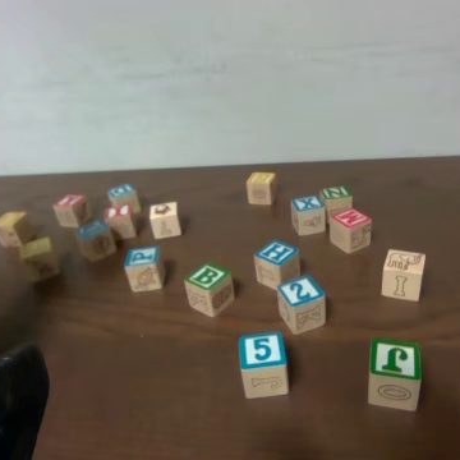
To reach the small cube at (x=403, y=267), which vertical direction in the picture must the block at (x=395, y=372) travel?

up

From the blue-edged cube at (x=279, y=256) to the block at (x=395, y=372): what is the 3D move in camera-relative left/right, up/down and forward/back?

right 6.2 cm, down 6.3 cm, back 11.2 cm

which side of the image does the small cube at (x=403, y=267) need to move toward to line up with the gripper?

left

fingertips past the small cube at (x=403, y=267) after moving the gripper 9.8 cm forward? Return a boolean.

false

